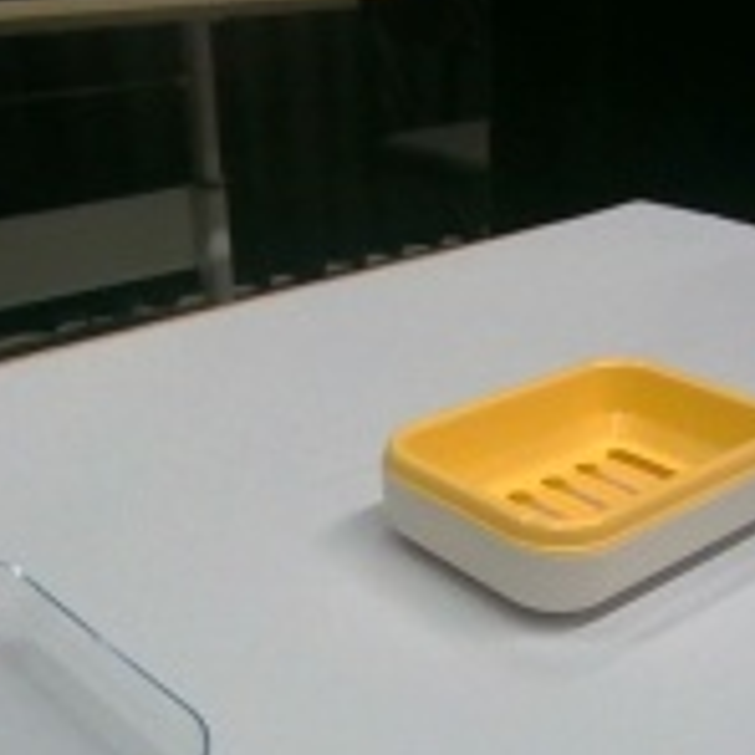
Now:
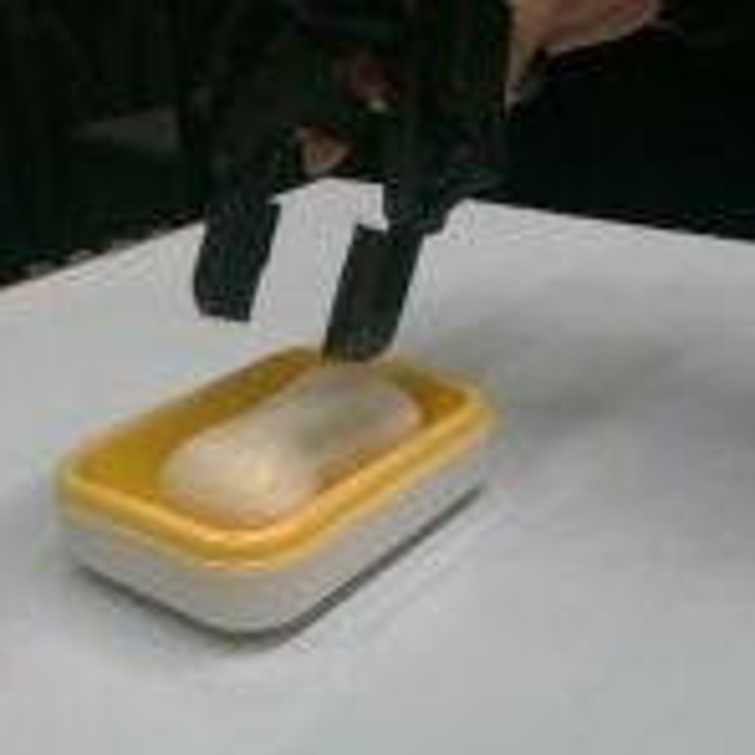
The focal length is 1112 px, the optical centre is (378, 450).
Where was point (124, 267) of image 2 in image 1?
[442, 269]
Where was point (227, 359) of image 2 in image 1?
[546, 360]
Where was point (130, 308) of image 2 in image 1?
[445, 307]
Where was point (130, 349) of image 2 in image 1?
[444, 344]
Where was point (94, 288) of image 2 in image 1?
[413, 285]
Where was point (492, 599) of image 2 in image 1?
out of view
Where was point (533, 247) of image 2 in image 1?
out of view
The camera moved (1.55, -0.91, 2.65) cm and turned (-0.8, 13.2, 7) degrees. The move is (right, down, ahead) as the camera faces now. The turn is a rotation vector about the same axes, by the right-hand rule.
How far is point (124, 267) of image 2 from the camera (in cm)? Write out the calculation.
Same point in image 1: (442, 269)
Lens distortion: small
With the camera's turn undone = (442, 269) rotated by (0.8, -13.2, -7) degrees = (160, 259)
Disparity in x = 160 - 124 = 36 px
Pixels from centre = 160 - 378 = -218 px
Depth = (focal length * move right - pixels from centre * move ahead) / disparity = (1112 * 1.55 - (-218) * 2.65) / 36 = (1723.6 - (-577.7)) / 36 = 2301.3 / 36 = 63.9 cm
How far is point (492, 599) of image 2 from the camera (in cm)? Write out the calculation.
Same point in image 1: out of view, so can't triangulate
Estimated depth: about 33.1 cm
